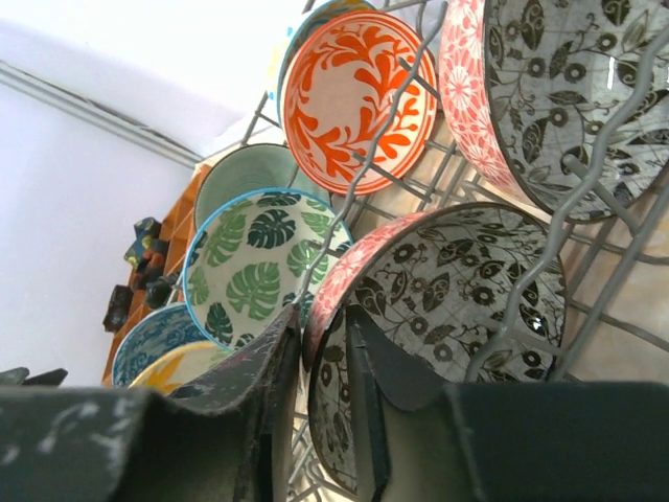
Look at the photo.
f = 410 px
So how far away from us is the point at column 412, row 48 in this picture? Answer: approx. 10.7 inches
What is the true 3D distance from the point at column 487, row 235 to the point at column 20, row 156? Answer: approx. 36.6 inches
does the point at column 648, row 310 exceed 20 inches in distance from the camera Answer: nope
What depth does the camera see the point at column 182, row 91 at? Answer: approx. 26.6 inches
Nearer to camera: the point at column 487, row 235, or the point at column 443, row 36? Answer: the point at column 443, row 36
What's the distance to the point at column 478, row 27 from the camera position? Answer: approx. 4.6 inches
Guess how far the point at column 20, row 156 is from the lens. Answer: approx. 30.8 inches
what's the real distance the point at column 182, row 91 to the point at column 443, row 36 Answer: approx. 25.2 inches
